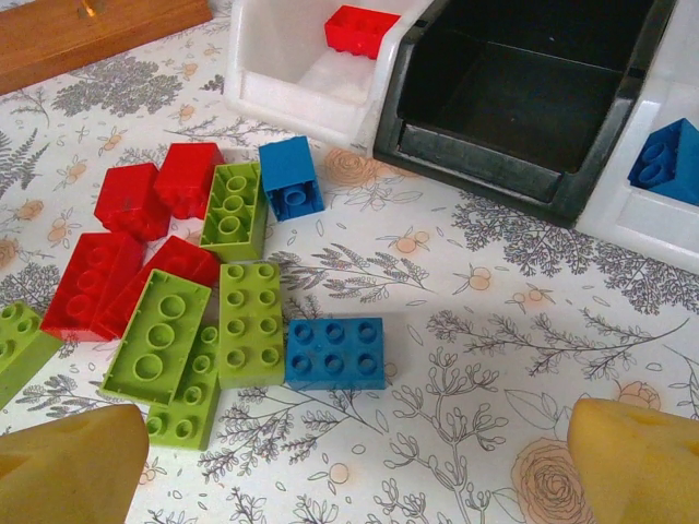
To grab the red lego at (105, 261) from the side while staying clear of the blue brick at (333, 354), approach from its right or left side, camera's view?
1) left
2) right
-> 1)
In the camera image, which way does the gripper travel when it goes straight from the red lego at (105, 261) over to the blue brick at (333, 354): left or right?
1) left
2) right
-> 2)
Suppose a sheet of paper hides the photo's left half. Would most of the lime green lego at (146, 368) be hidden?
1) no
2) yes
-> 2)
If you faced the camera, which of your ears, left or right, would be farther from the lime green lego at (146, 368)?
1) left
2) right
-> 1)
